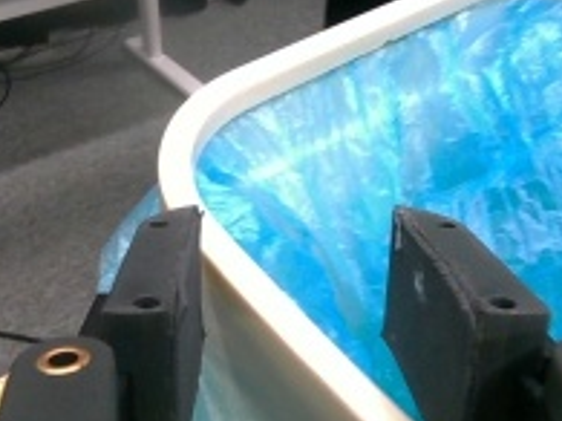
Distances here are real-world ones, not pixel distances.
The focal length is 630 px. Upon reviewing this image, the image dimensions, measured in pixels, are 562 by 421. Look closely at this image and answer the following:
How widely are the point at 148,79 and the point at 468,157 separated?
182.6cm

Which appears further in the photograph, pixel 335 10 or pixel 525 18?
pixel 335 10

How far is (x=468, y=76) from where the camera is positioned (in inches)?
7.56

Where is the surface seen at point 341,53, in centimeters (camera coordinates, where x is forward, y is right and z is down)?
(16.7, 1.5, -4.1)

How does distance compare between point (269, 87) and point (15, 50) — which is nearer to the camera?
point (269, 87)

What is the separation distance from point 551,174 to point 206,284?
114 mm

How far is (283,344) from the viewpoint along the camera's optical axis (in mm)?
85

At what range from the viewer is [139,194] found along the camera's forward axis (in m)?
1.502

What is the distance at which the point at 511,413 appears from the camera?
2.86 inches

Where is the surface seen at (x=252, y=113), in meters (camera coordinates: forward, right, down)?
(0.151, -0.007, -0.023)

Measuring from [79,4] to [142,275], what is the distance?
7.153ft

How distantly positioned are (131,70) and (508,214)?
1.900 meters

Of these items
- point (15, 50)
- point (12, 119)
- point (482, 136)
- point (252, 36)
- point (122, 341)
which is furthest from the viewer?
point (252, 36)

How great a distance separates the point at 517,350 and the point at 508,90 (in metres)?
0.133

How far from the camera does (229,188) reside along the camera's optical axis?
0.130 m

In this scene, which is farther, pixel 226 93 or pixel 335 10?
pixel 335 10

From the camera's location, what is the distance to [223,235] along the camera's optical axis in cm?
9.8

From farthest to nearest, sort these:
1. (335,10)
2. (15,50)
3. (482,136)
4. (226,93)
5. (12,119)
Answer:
(15,50), (12,119), (335,10), (482,136), (226,93)

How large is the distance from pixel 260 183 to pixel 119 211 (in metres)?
1.358

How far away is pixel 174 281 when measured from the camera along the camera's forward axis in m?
0.079

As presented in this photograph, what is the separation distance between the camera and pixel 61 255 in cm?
134.0

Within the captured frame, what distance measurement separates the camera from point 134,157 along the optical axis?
161.0cm

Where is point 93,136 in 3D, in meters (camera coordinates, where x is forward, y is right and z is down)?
(1.671, -0.511, -0.199)
